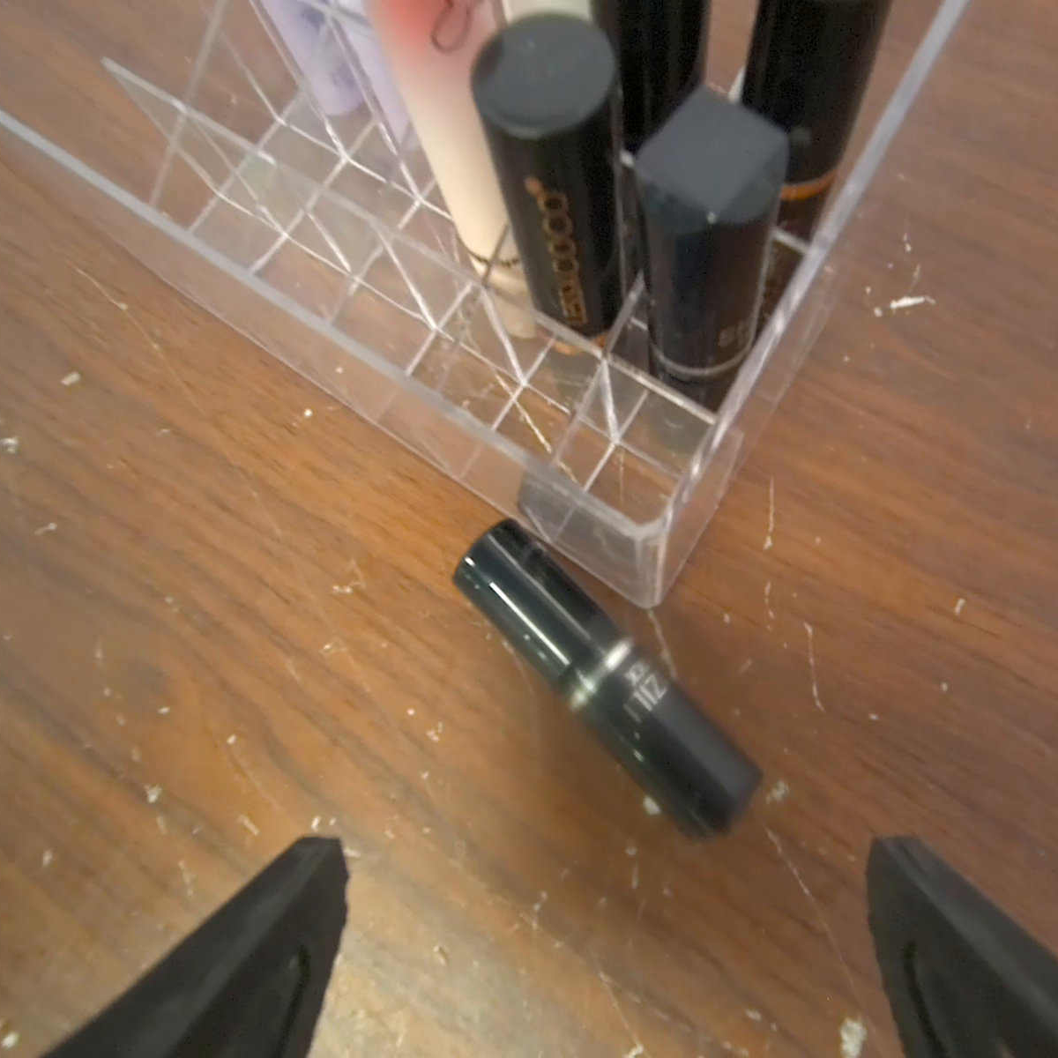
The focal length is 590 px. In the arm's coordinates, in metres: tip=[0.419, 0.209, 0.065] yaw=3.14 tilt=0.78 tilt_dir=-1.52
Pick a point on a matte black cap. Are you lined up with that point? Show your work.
Matte black cap: at (653, 729)
Spot straight below the gripper: (589, 824)
Error right in the picture ≈ 0.014 m
Error up in the picture ≈ 0.019 m
Picture right, in the arm's axes = (cos(yaw), sin(yaw)) = (cos(3.14), sin(3.14)) = (-1.000, 0.002)
Picture up, in the arm's axes = (-sin(yaw), cos(yaw)) = (-0.002, -1.000)
Move = error right × picture right + error up × picture up = 0.014 × (-1.000, 0.002) + 0.019 × (-0.002, -1.000) = (-0.014, -0.019) m
New position = tip + move = (0.419, 0.209) + (-0.014, -0.019) = (0.405, 0.190) m
Distance to move = √((-0.014)² + (-0.019)²) = 0.024 m
Lined up (within 0.02 m)? 0.024 ≥ 0.02, so no
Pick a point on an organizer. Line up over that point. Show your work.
Organizer: at (154, 104)
Spot straight below the gripper: (589, 824)
Error right in the picture ≈ -0.155 m
Error up in the picture ≈ 0.215 m
Picture right, in the arm's axes = (cos(yaw), sin(yaw)) = (cos(3.14), sin(3.14)) = (-1.000, 0.002)
Picture up, in the arm's axes = (-sin(yaw), cos(yaw)) = (-0.002, -1.000)
Move = error right × picture right + error up × picture up = -0.155 × (-1.000, 0.002) + 0.215 × (-0.002, -1.000) = (0.155, -0.215) m
New position = tip + move = (0.419, 0.209) + (0.155, -0.215) = (0.574, -0.006) m
Distance to move = √(0.155² + (-0.215)²) = 0.265 m
Lined up to begin with (within 0.02 m)? 0.265 ≥ 0.02, so no
